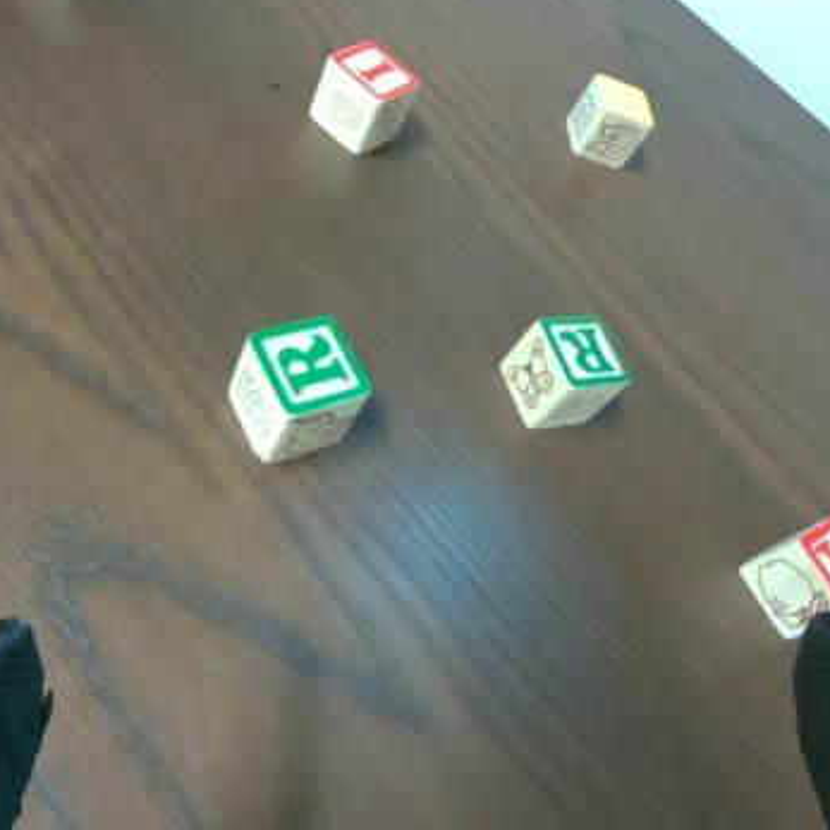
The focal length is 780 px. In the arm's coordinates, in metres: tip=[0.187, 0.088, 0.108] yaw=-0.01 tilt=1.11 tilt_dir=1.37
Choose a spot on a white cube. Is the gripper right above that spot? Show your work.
White cube: at (369, 87)
Going straight down, the gripper lands at: (225, 818)
Gap right in the picture ≈ 0.012 m
Gap up in the picture ≈ 0.255 m
Picture right, in the arm's axes = (cos(yaw), sin(yaw)) = (cos(-0.01), sin(-0.01)) = (1.000, -0.010)
Picture up, in the arm's axes = (-sin(yaw), cos(yaw)) = (0.010, 1.000)
Move = gap right * picture right + gap up * picture up = 0.012 * (1.000, -0.010) + 0.255 * (0.010, 1.000) = (0.015, 0.255) m
Target = tip + move = (0.187, 0.088) + (0.015, 0.255) = (0.202, 0.343) m
Distance to move = sqrt(0.015^2 + 0.255^2) = 0.255 m
Lined up (within 0.02 m)? 0.255 >= 0.02, so no
